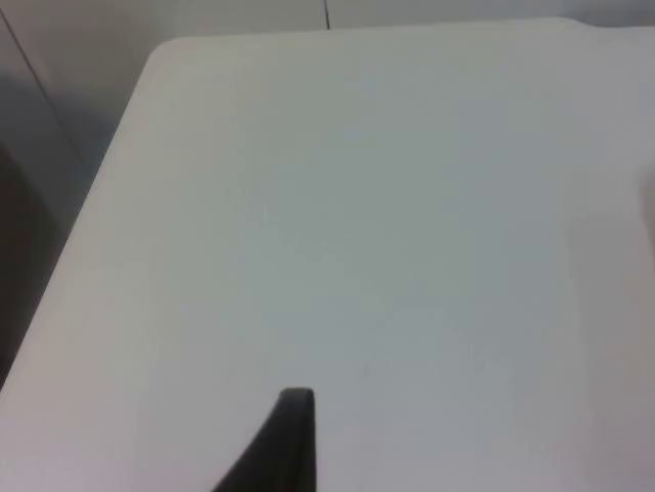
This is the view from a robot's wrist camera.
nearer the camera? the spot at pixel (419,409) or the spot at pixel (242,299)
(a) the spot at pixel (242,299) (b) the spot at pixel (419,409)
(b) the spot at pixel (419,409)

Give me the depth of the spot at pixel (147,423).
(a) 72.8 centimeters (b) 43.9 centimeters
(b) 43.9 centimeters

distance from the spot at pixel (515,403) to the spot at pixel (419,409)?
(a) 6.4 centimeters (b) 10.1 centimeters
(a) 6.4 centimeters

